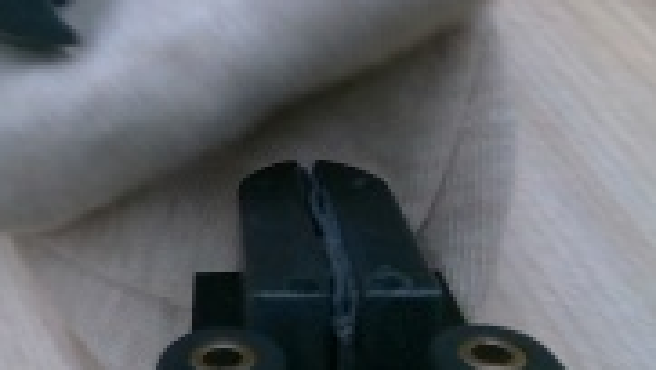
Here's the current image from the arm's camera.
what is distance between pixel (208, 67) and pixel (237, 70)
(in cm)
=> Around 0.3cm
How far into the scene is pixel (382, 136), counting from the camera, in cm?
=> Around 10.7cm
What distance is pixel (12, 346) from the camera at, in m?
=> Around 0.114m
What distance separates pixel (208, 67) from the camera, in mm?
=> Around 78mm
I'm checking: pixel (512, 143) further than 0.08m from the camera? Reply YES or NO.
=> YES
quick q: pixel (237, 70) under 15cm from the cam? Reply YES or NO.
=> YES
